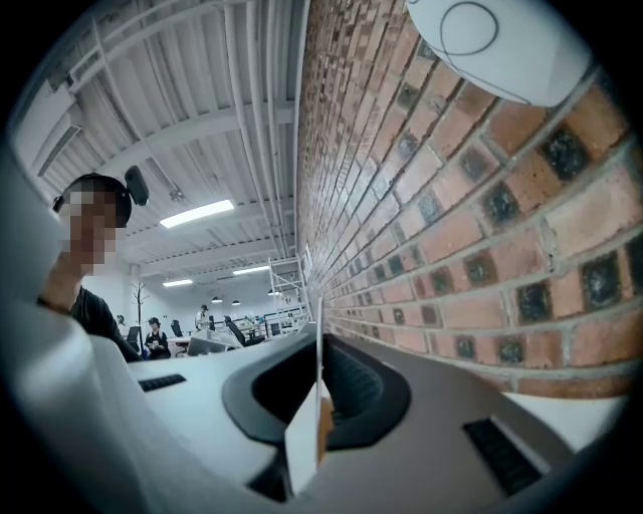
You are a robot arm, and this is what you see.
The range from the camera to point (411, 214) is 26 centimetres.
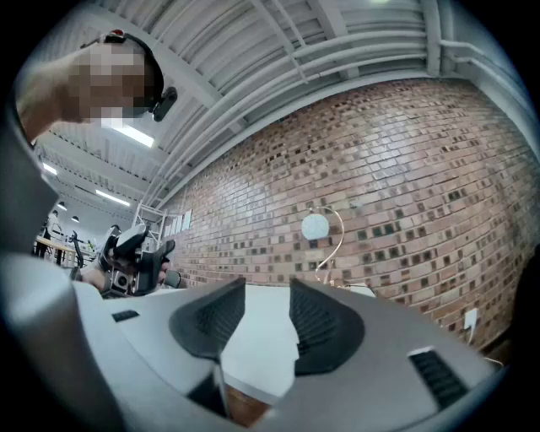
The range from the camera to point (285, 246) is 77 centimetres.
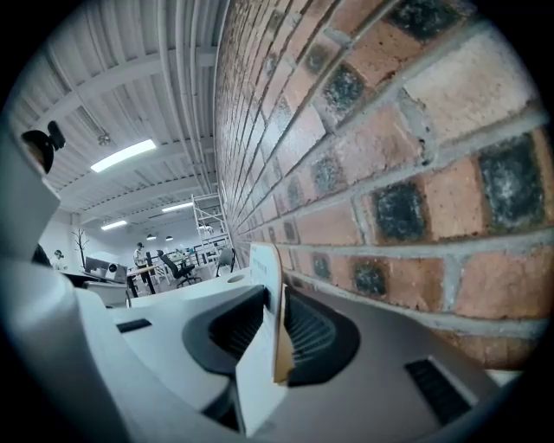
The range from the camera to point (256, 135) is 28 centimetres.
